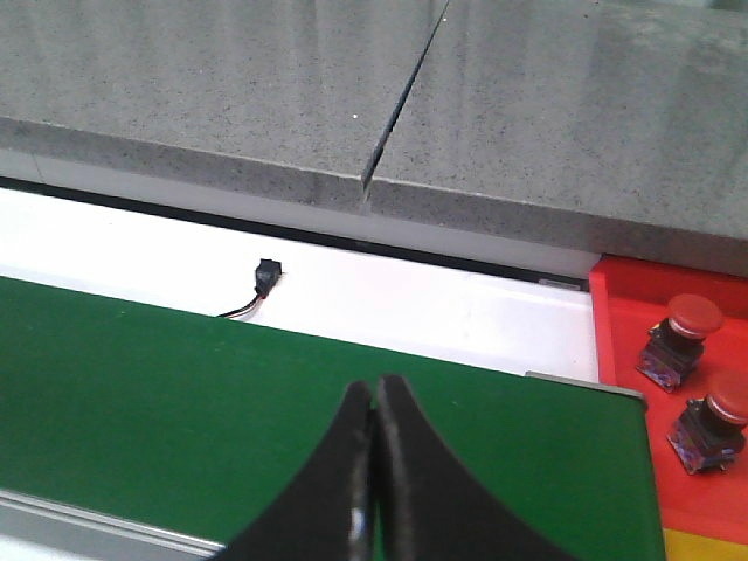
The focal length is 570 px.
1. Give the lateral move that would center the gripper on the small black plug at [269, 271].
100 millimetres left.
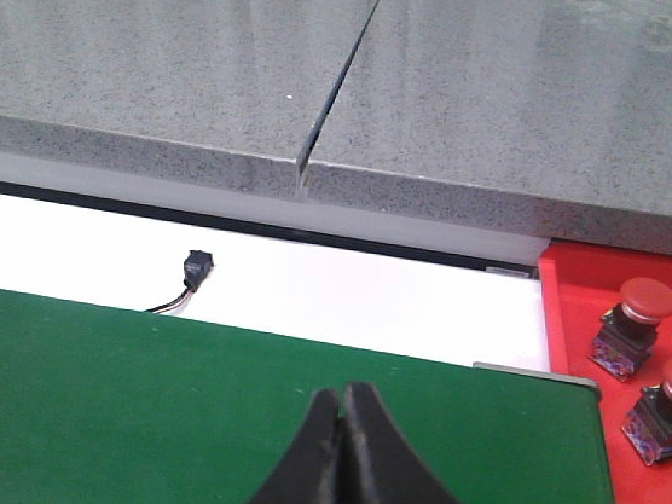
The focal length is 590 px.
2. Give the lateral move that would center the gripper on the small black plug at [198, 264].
127 millimetres left.
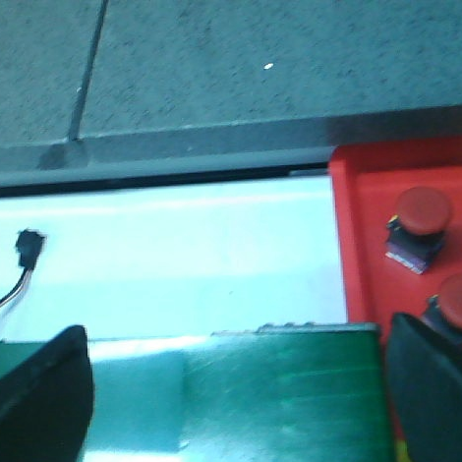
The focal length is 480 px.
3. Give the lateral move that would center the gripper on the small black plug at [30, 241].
198 millimetres left.
